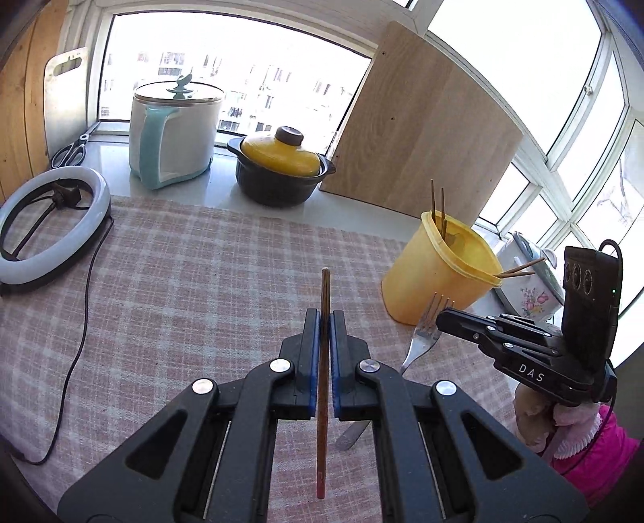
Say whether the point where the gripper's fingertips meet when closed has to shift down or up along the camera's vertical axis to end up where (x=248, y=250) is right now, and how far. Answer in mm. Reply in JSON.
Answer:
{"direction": "up", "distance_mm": 40}

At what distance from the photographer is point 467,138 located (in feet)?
1.67

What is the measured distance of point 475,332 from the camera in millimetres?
162

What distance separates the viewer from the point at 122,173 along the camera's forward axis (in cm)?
32.1

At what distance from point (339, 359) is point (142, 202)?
37.4 centimetres

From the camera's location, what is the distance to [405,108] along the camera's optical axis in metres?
0.44

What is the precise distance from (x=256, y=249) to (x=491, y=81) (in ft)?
2.67

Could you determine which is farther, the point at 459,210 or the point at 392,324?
the point at 459,210

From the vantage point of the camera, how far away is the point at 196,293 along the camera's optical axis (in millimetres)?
253

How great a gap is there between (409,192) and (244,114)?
44.5 cm

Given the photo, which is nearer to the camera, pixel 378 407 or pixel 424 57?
pixel 378 407

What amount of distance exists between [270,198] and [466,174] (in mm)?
538

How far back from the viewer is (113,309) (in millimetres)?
190

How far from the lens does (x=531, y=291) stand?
0.44 metres

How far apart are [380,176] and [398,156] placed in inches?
2.49

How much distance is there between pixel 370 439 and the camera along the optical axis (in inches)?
8.18

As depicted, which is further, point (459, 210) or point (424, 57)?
point (459, 210)

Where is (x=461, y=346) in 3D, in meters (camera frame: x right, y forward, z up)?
(0.240, 0.360, -0.160)

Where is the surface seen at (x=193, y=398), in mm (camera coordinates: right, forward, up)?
(-39, 59, -44)

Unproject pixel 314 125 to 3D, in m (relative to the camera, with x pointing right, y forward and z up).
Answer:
(-0.020, 0.554, 0.316)

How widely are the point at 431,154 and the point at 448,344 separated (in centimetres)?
42.8

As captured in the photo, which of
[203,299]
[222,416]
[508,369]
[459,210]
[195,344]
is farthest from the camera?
[459,210]

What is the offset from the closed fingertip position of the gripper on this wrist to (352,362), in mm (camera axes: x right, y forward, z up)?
(11, -47, -5)

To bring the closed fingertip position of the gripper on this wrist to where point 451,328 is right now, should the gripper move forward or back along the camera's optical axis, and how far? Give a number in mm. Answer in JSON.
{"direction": "forward", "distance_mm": 51}

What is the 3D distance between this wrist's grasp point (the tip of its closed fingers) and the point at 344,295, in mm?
216

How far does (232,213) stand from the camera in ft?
1.20

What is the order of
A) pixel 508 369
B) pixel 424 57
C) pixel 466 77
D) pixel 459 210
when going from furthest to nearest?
1. pixel 459 210
2. pixel 466 77
3. pixel 424 57
4. pixel 508 369
